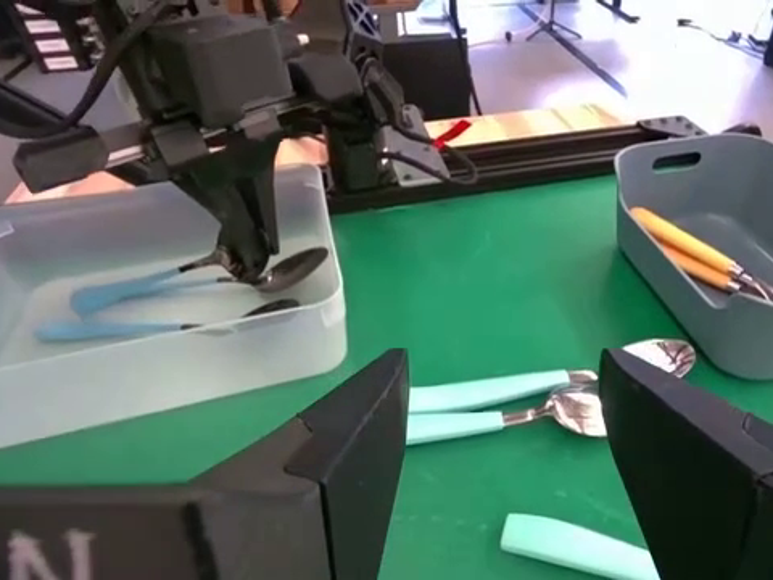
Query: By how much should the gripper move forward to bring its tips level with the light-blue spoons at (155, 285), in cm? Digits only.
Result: 28.4
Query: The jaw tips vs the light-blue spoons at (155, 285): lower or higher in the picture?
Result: lower
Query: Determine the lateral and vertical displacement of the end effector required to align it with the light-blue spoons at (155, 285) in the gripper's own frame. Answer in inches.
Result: left: 10.0, down: 3.5
